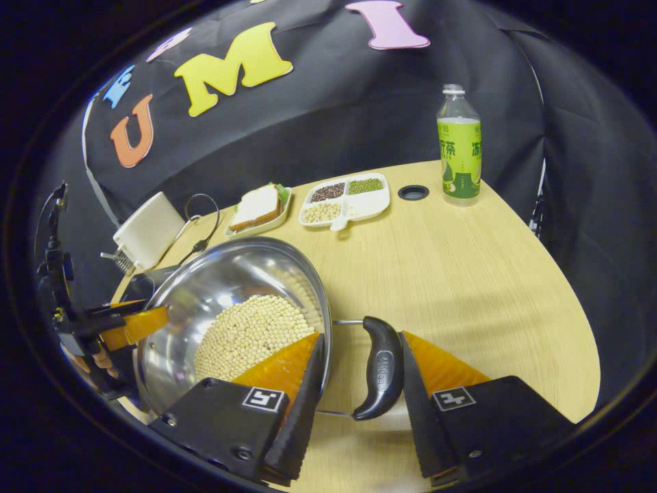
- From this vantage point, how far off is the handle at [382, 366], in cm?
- Approximately 9.8 cm.
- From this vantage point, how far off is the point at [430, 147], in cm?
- Approximately 53.8 cm.
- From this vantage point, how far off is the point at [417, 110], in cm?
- Approximately 46.1 cm.
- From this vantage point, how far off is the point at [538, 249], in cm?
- Approximately 17.1 cm.
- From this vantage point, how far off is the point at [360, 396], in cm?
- Approximately 14.6 cm.
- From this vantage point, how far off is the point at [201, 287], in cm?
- Approximately 26.6 cm.
